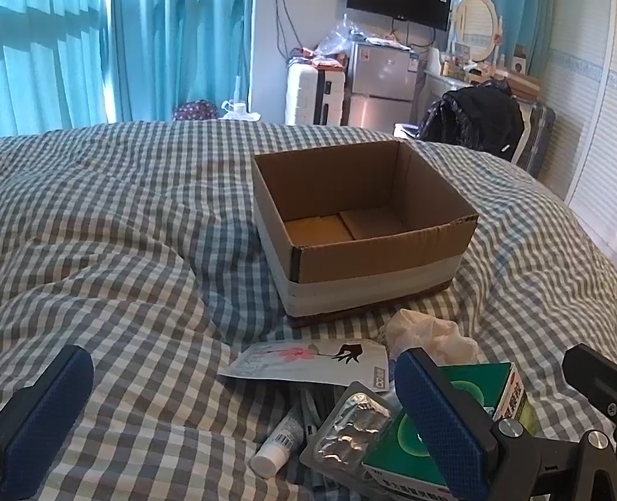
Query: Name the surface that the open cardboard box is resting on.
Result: A bed with checkered bedding
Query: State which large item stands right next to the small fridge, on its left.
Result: A white suitcase
Query: In this picture, how far from the camera is the crumpled white tissue seen at (428, 335), in inches? Just the number.
Result: 13.1
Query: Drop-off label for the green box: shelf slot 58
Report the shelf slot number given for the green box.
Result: The green box should go in shelf slot 58.
Query: How far into the scene is the green medicine box seen at (413, 452), counting from the camera, in inches? Just the number.
Result: 7.3
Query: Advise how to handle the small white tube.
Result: Grip it gently without squeezing
